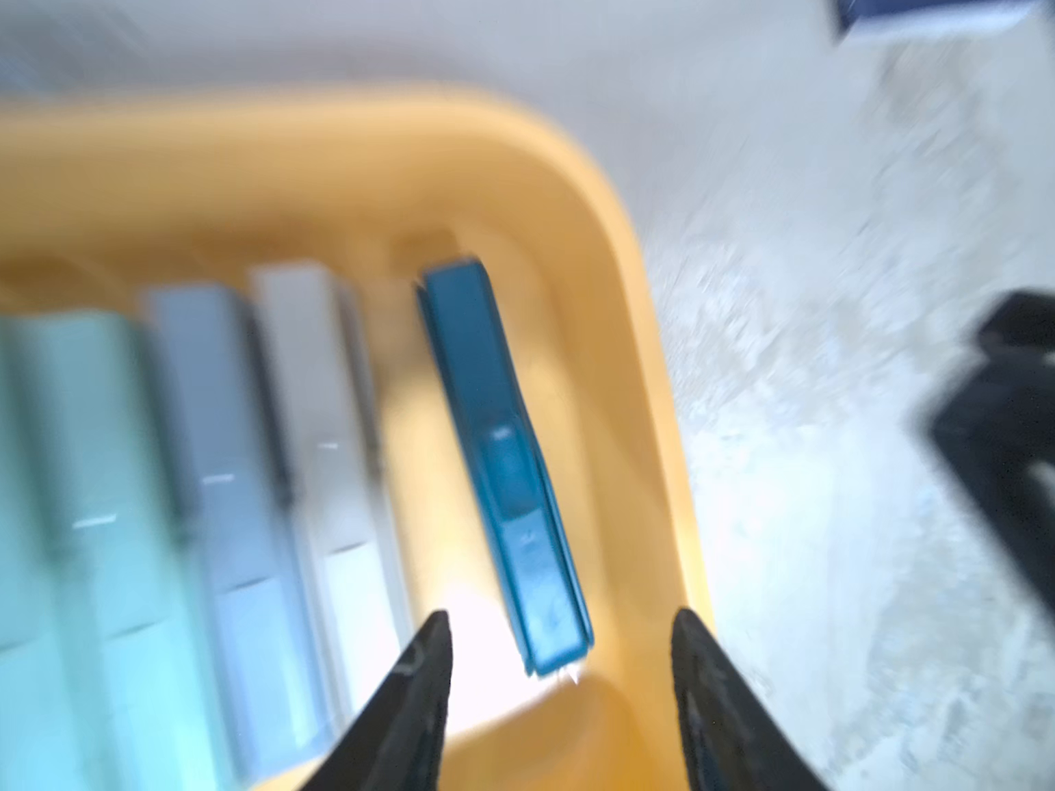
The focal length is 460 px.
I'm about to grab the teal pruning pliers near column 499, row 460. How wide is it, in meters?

0.026 m.

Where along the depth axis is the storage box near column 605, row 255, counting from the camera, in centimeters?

14.0 cm.

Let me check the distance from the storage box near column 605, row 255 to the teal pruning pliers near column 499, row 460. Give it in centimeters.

7.4 cm.

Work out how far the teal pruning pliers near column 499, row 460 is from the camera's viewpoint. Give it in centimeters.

16.0 cm.

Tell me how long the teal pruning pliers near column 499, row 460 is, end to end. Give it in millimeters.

140 mm.

